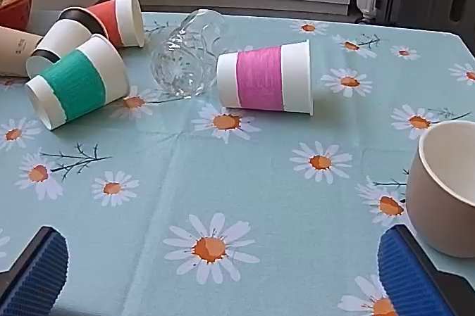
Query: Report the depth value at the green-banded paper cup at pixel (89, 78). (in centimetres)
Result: About 41.0 centimetres.
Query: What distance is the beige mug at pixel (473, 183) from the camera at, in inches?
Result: I'd estimate 12.2 inches.
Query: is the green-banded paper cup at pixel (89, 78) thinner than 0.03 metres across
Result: No
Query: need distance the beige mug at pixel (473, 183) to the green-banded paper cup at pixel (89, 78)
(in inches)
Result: They're about 14.2 inches apart.
